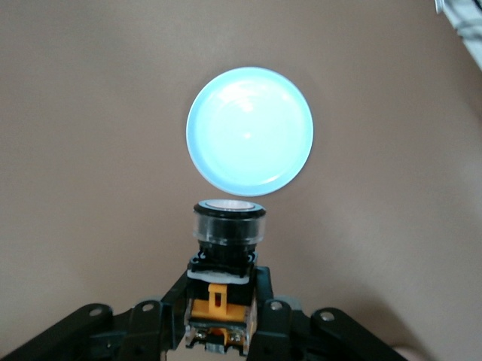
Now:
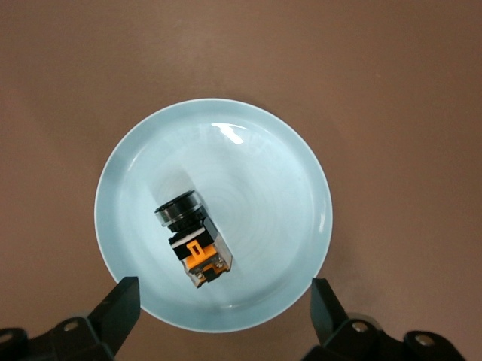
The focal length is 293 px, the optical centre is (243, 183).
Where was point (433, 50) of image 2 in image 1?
[357, 21]
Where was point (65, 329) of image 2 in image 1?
on the gripper
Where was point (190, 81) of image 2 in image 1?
[225, 61]
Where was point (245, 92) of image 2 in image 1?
[255, 63]
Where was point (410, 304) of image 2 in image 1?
[365, 167]
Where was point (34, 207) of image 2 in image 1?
[150, 145]
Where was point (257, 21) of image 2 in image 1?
[257, 21]
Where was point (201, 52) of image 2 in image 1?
[228, 44]
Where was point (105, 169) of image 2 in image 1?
[189, 115]
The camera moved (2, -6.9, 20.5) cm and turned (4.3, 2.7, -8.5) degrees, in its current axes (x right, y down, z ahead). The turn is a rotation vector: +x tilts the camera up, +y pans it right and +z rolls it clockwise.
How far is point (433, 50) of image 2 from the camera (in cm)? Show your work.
Same point in image 1: (357, 21)
Lens distortion: small
Corrected for the turn = (357, 21) rotated by (-4.3, -2.7, 8.5) degrees = (358, 68)
Disparity in x = 358 - 433 = -75 px
Pixels from centre = 358 - 243 = 115 px
Depth = (focal length * move right - pixels from centre * move ahead) / disparity = (293 * 2 - 115 * 20.5) / (-75) = (586 - 2357.5) / (-75) = -1771.5 / (-75) = 23.6 cm
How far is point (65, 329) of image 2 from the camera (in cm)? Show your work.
Same point in image 1: it moves with the camera, so can't triangulate
Depth ~ 10.3 cm
